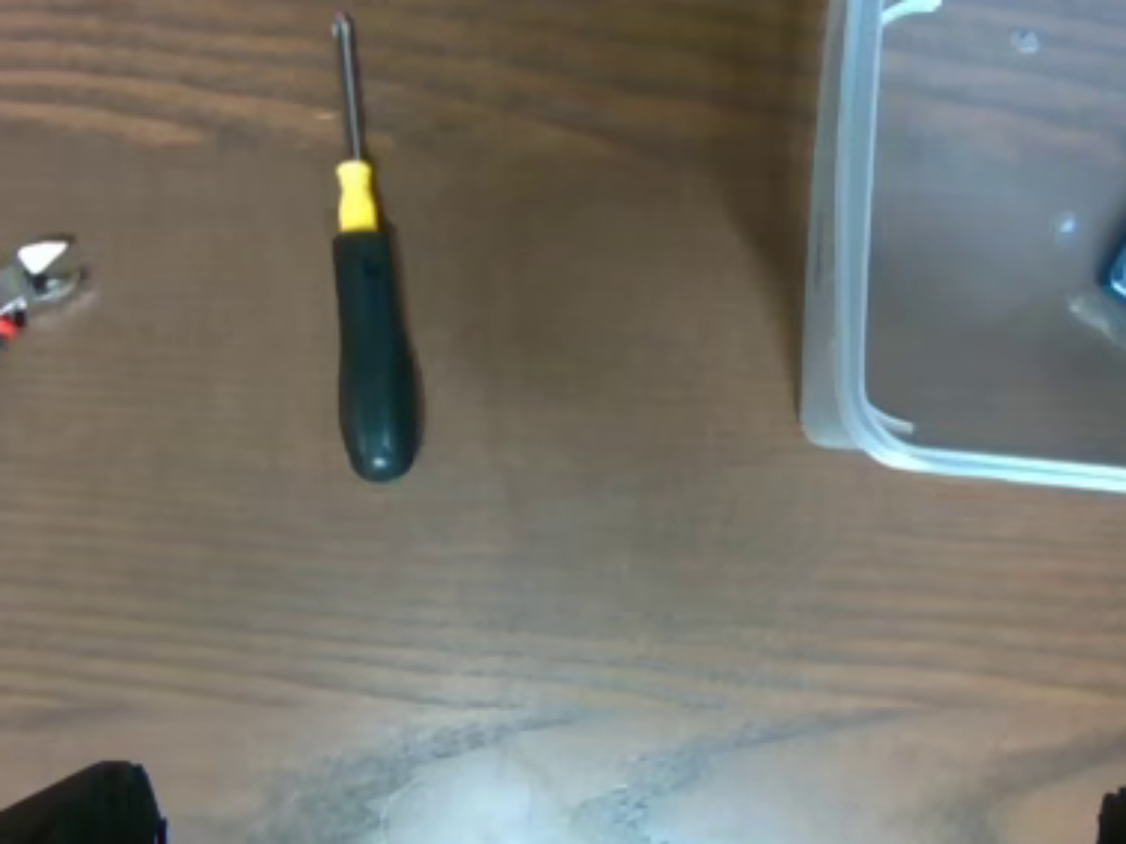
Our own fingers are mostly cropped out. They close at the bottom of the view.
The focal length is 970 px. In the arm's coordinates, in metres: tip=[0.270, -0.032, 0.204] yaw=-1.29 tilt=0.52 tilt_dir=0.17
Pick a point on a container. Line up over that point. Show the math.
Container: at (1038, 66)
Where the gripper would land: (587, 625)
Error right in the picture ≈ 0.149 m
Error up in the picture ≈ 0.189 m
Picture right, in the arm's axes = (cos(yaw), sin(yaw)) = (cos(-1.29), sin(-1.29)) = (0.277, -0.961)
Picture up, in the arm's axes = (-sin(yaw), cos(yaw)) = (0.961, 0.277)
Move = error right · picture right + error up · picture up = 0.149 · (0.277, -0.961) + 0.189 · (0.961, 0.277) = (0.223, -0.091) m
New position = tip + move = (0.270, -0.032) + (0.223, -0.091) = (0.493, -0.123) m
Length of the move = √(0.223² + (-0.091)²) = 0.241 m
Already lined up (within 0.02 m)? 0.241 ≥ 0.02, so no
